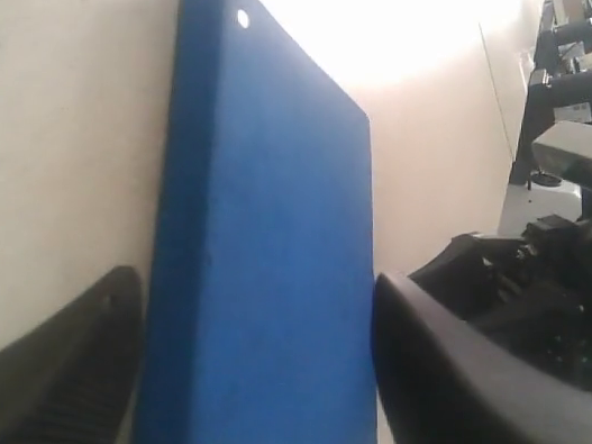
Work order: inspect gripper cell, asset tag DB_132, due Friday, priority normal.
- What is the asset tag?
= DB_132
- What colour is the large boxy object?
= Blue
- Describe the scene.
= A large, plain blue box-shaped object with a small pale spot near its top fills the middle of the view, with a blurry dark gripper finger on each side. Behind it is a pale, off-white surface. Black and white equipment is partly visible along the right side.
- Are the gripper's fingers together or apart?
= Apart
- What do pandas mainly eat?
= Bamboo
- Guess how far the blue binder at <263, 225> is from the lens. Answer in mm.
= 204
